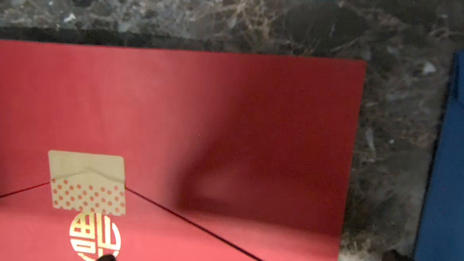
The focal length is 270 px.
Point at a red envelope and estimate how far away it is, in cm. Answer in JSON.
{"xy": [231, 131], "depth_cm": 10.7}
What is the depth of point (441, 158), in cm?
10.2
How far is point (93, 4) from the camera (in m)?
0.108
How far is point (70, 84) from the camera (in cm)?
11.2
